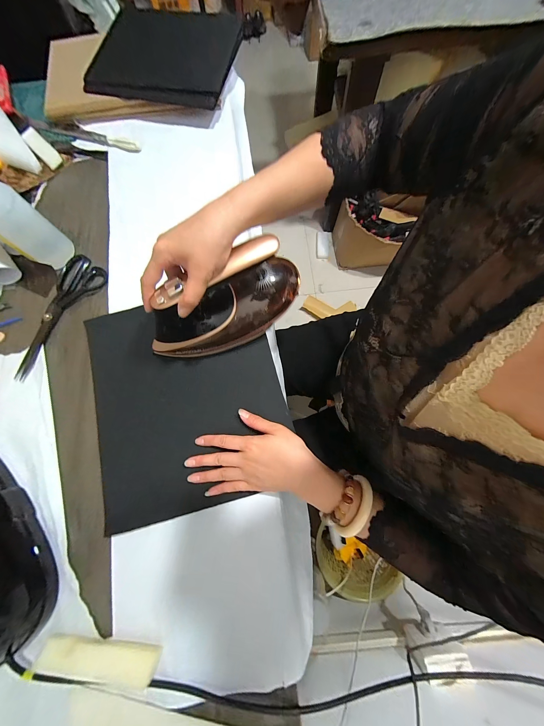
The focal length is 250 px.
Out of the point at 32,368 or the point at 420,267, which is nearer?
the point at 420,267

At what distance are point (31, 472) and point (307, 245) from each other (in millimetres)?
1275

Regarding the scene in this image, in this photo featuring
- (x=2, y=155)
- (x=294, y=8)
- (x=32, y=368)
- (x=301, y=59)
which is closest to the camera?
(x=32, y=368)

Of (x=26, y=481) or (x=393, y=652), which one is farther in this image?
(x=393, y=652)

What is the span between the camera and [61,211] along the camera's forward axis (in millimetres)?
520

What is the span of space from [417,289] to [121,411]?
1.463 feet

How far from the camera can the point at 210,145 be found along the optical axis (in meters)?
0.58

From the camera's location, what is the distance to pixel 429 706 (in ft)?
1.39

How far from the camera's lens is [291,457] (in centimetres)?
32.7

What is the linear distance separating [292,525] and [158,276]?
433 millimetres

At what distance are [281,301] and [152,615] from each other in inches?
19.03

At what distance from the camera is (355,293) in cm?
123.7

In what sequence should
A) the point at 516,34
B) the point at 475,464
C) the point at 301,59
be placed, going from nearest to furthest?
the point at 475,464 < the point at 516,34 < the point at 301,59

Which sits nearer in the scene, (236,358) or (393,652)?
(236,358)

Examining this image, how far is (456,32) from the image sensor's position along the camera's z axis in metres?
0.61

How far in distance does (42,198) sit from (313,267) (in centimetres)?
102.7

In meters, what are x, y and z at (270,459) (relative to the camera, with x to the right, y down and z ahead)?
(-0.001, 0.129, 0.331)

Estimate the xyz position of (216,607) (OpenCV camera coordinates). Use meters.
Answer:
(-0.081, 0.354, 0.356)

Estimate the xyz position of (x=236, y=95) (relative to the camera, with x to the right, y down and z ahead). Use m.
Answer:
(-0.087, -0.658, 0.607)

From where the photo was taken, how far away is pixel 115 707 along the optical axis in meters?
0.30

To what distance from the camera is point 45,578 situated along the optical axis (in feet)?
1.15

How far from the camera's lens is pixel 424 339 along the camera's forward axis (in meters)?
0.22

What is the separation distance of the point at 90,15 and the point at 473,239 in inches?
62.02
